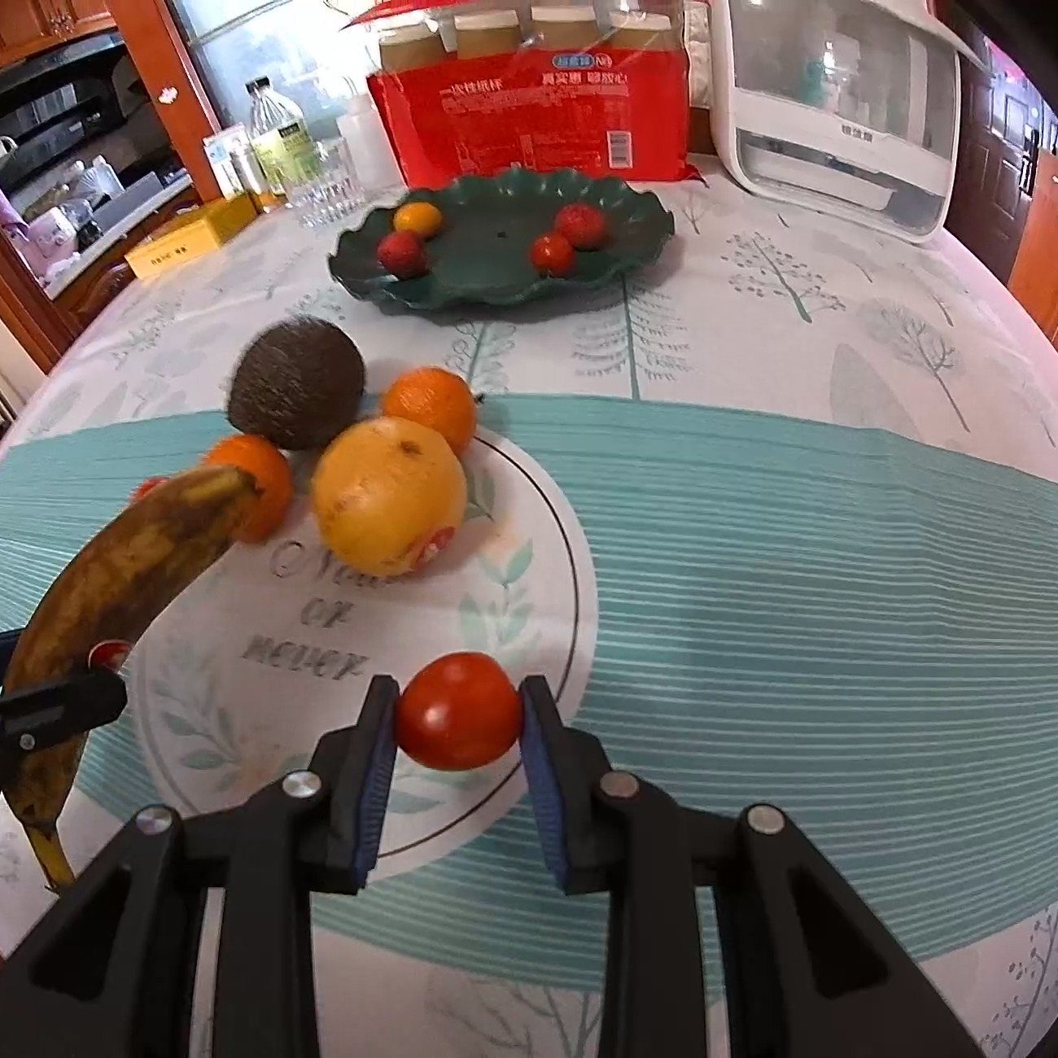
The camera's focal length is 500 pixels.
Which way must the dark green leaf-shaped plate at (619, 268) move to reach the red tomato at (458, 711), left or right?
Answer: Left.
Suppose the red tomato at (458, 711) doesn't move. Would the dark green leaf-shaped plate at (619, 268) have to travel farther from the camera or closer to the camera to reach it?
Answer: Closer.
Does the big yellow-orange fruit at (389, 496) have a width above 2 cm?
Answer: Yes.
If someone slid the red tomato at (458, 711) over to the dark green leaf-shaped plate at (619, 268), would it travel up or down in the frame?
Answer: Up.
